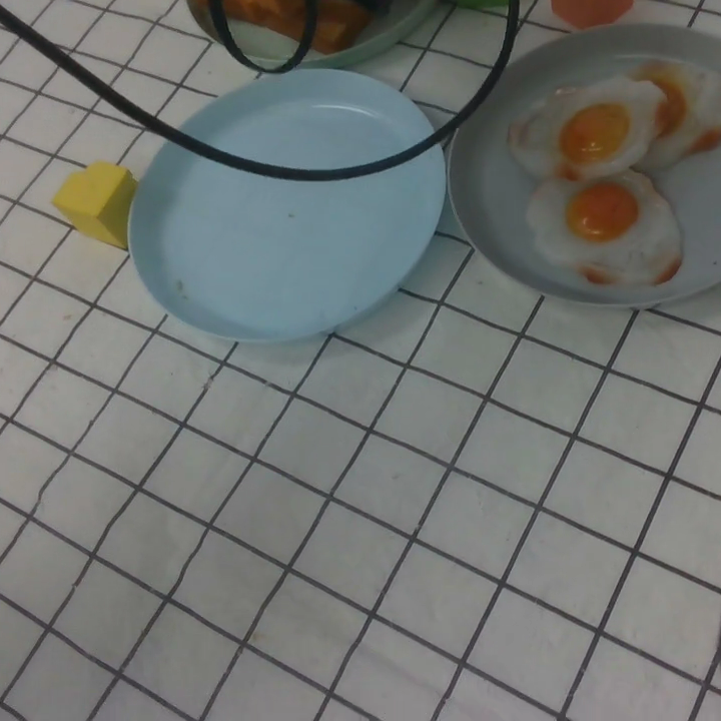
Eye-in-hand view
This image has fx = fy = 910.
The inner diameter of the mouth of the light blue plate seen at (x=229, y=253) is 17 cm.
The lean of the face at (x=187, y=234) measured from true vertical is 86°.
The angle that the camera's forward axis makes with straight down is 31°.
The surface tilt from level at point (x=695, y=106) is 5°.
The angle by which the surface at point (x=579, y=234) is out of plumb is 80°.
